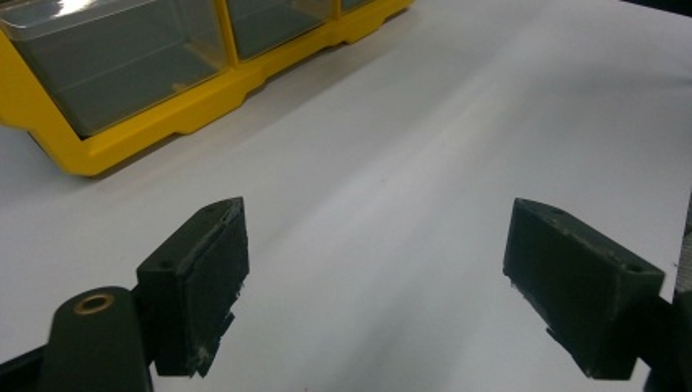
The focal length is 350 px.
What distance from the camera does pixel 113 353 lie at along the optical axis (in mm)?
50

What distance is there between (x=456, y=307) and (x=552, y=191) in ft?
0.389

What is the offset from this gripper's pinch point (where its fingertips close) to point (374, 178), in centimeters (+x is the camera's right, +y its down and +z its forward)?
(1.0, -1.8, 13.0)

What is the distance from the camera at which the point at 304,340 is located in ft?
0.566

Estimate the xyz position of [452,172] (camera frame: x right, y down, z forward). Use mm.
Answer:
(77, -16, 250)

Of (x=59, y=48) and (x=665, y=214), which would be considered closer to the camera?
(x=59, y=48)

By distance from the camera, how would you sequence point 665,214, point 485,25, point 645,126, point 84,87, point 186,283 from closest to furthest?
1. point 186,283
2. point 84,87
3. point 665,214
4. point 645,126
5. point 485,25

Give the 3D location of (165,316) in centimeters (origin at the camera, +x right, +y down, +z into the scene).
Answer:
(-3.4, 2.3, 6.7)

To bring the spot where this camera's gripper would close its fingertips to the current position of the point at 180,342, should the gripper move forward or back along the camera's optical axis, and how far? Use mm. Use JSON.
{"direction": "back", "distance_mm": 45}

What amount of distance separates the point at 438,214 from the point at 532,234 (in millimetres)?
157

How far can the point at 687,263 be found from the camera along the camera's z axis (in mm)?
209

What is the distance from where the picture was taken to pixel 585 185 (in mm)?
247

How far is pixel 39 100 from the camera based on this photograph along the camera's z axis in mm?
184

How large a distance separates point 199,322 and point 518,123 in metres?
0.290

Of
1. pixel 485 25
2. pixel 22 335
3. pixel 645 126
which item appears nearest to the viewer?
pixel 22 335

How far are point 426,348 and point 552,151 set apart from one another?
0.188 meters

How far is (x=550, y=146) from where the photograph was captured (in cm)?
27.3

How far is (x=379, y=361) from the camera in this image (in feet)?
0.549

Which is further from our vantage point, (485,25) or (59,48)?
(485,25)

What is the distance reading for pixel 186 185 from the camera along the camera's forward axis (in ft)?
0.764

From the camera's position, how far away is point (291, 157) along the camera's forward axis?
0.253 meters

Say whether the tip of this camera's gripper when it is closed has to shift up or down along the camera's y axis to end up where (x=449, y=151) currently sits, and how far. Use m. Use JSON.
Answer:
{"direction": "up", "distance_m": 0.040}

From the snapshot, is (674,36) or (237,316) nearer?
(237,316)

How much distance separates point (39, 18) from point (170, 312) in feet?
0.610

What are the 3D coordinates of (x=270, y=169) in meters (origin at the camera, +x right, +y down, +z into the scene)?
(-0.051, -0.018, 0.245)

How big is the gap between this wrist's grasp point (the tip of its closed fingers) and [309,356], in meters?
0.093

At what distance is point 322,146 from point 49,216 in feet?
0.581
